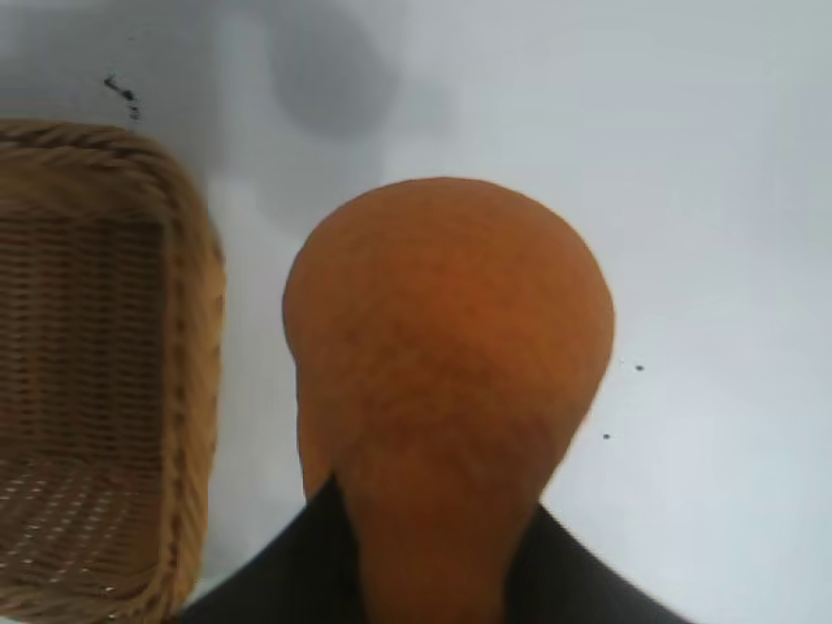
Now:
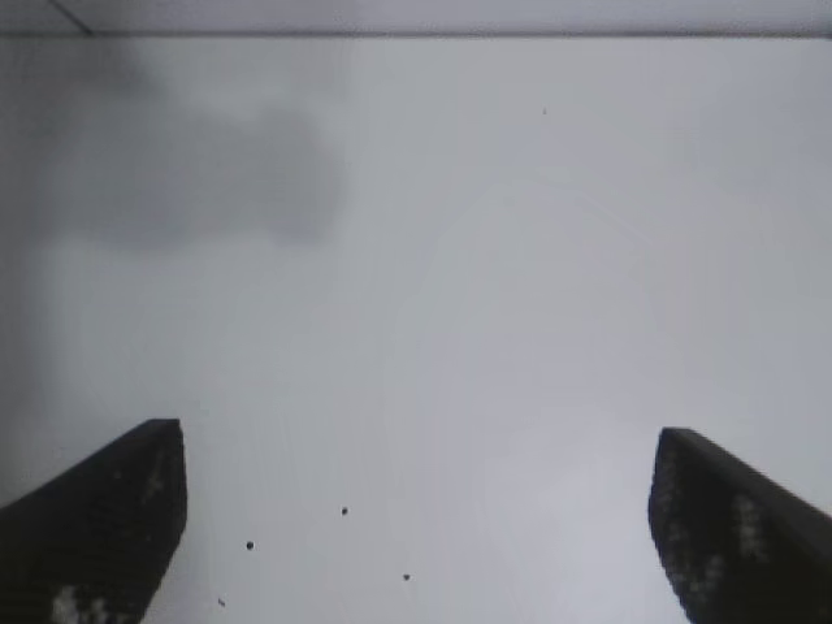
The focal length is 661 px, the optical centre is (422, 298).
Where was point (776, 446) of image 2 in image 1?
out of view
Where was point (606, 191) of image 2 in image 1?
out of view
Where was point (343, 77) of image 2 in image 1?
out of view
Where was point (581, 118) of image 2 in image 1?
out of view
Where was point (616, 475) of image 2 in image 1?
out of view
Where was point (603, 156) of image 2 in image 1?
out of view
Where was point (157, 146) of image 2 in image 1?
out of view
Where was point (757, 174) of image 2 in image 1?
out of view
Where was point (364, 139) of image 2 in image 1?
out of view
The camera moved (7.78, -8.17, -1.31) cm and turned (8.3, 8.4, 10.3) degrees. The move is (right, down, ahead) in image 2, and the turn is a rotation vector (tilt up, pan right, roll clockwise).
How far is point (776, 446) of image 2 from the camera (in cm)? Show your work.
Same point in image 1: out of view, so can't triangulate
Depth: about 35.5 cm
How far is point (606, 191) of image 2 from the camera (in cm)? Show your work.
Same point in image 1: out of view, so can't triangulate
Depth: about 37.4 cm
